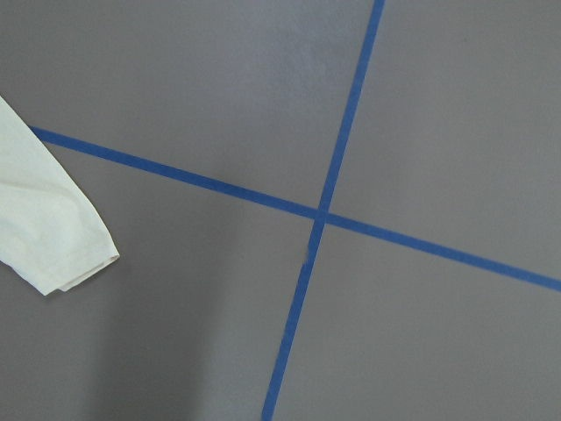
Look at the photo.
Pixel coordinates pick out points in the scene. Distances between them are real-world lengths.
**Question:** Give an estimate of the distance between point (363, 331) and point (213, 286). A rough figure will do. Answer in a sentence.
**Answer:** Measured in 3D, the distance from point (363, 331) to point (213, 286) is 0.14 m.

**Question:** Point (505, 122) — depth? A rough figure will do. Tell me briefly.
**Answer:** From the lens, point (505, 122) is about 0.39 m away.

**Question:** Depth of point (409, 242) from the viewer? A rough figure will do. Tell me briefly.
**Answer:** Measured from the camera, point (409, 242) is 0.37 m away.

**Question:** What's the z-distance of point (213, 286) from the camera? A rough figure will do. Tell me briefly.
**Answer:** The range from the camera to point (213, 286) is 0.36 m.

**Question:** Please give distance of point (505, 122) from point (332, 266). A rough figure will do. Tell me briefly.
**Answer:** Between point (505, 122) and point (332, 266), the distance is 0.22 m.

